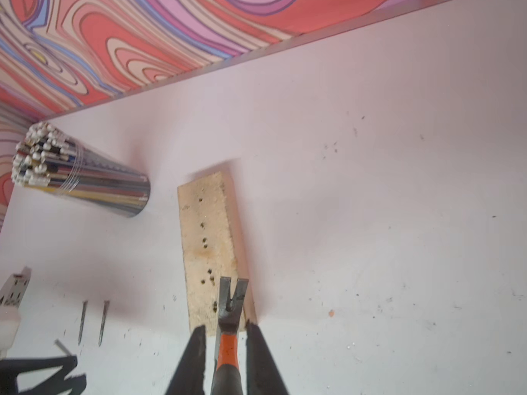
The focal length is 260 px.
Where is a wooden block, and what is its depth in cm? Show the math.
Location: (214, 256)
Edge pixels: (183, 256), (244, 251)
Size in pixels = sqrt((244 - 183)**2 + (256 - 251)**2) = 61 px
Real size ~ 8.7 cm
Depth = focal length * real size / size in pixels = 260 * 8.7 / 61 = 37.1 cm
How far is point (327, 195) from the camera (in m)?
0.345
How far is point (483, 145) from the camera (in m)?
0.288
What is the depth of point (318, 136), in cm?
37.3
